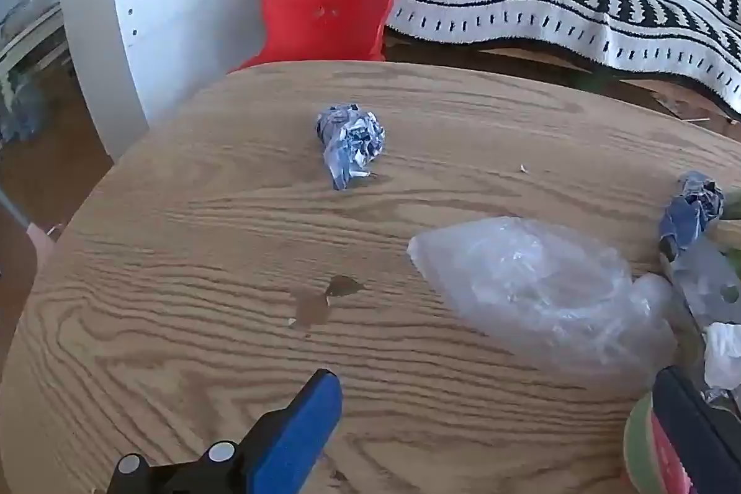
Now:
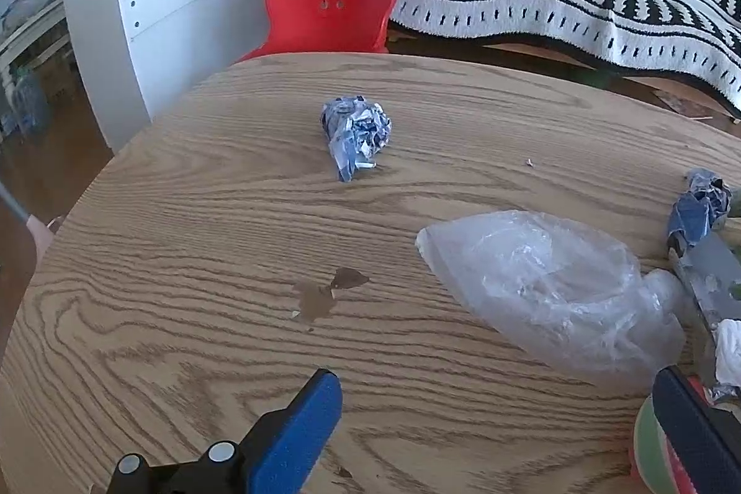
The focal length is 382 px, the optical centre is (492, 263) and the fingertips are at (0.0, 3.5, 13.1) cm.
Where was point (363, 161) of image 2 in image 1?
[357, 169]
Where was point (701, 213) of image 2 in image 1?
[692, 217]
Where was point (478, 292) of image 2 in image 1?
[468, 298]
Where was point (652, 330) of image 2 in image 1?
[643, 334]
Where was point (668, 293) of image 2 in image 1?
[658, 297]
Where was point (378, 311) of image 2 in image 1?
[372, 317]
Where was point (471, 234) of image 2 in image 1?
[462, 241]
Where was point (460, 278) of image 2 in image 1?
[451, 285]
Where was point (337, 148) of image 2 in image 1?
[331, 157]
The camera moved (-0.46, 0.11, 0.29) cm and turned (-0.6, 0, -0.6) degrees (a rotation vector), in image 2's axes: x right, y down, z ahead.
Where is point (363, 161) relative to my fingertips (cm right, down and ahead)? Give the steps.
In image 1: (357, 169)
Lens distortion: small
With the camera's turn undone = (357, 169) rotated by (0.6, 0, 0.6) degrees = (358, 163)
Disparity in x = 358 − 363 = -5 px, too small to triangulate
Estimated depth ≈ 22.1 cm
Right of the camera ≈ -8.0 cm
Down from the camera ≈ -6.3 cm
From the fingertips = (right, down, depth) − fingertips = (-8.0, -6.3, 22.1) − (0.0, 3.5, 13.1) = (-8.0, -9.8, 9.0) cm
Between the fingers? no
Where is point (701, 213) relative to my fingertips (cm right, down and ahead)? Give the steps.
In image 1: (692, 217)
Lens distortion: too large to triangulate
Estimated depth ≈ 19.5 cm
Right of the camera ≈ 12.1 cm
Down from the camera ≈ -2.9 cm
From the fingertips = (right, down, depth) − fingertips = (12.1, -2.9, 19.5) − (0.0, 3.5, 13.1) = (12.1, -6.4, 6.4) cm
Between the fingers? no
